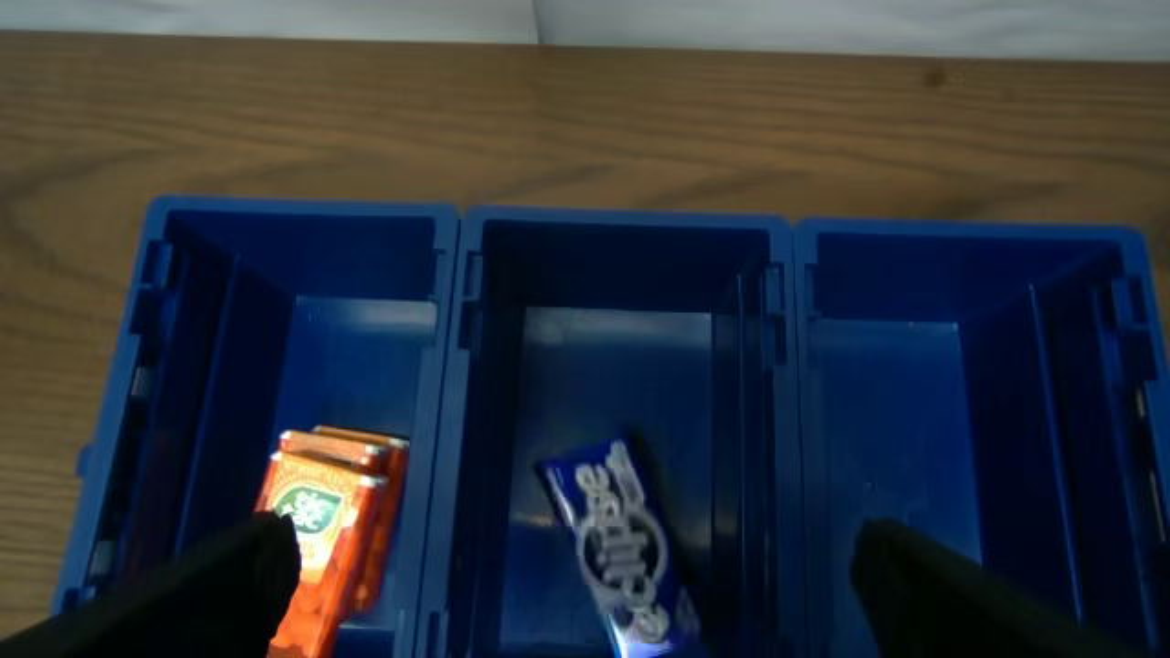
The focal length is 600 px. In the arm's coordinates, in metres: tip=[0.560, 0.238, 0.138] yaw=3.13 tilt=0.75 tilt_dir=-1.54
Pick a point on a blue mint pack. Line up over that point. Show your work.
Blue mint pack: pixel (607, 510)
Going straight down, the gripper lands at: (598, 505)
Error right in the picture ≈ 0.003 m
Error up in the picture ≈ -0.002 m
Picture right, in the arm's axes = (cos(yaw), sin(yaw)) = (cos(3.13), sin(3.13)) = (-1.000, 0.012)
Picture up, in the arm's axes = (-sin(yaw), cos(yaw)) = (-0.012, -1.000)
Move = error right × picture right + error up × picture up = 0.003 × (-1.000, 0.012) + (-0.002) × (-0.012, -1.000) = (-0.003, 0.002) m
New position = tip + move = (0.560, 0.238) + (-0.003, 0.002) = (0.557, 0.240) m
Length of the move = √((-0.003)² + 0.002²) = 0.004 m
Lined up to begin with (within 0.02 m)? 0.004 < 0.02, so yes
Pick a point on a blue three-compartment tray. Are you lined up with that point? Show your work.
Blue three-compartment tray: pixel (854, 371)
Going straight down, the gripper lands at: (598, 505)
Error right in the picture ≈ 0.101 m
Error up in the picture ≈ 0.053 m
Picture right, in the arm's axes = (cos(yaw), sin(yaw)) = (cos(3.13), sin(3.13)) = (-1.000, 0.012)
Picture up, in the arm's axes = (-sin(yaw), cos(yaw)) = (-0.012, -1.000)
Move = error right × picture right + error up × picture up = 0.101 × (-1.000, 0.012) + 0.053 × (-0.012, -1.000) = (-0.102, -0.052) m
New position = tip + move = (0.560, 0.238) + (-0.102, -0.052) = (0.458, 0.186) m
Length of the move = √((-0.102)² + (-0.052)²) = 0.114 m
Lined up (within 0.02 m)? 0.114 ≥ 0.02, so no
